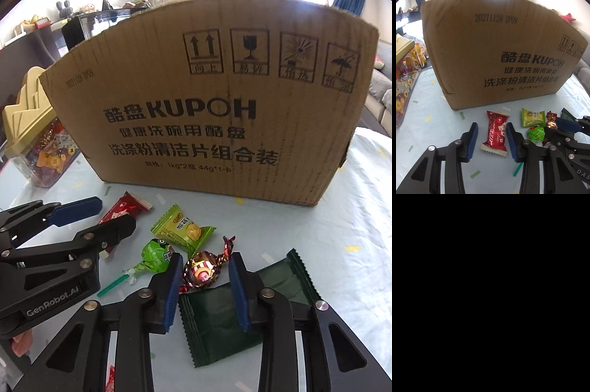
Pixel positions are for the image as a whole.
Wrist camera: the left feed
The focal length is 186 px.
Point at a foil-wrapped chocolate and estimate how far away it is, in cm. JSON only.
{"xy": [203, 270], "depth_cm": 11.5}
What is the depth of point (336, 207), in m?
0.14
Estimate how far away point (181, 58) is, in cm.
6.8
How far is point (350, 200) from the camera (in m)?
0.14
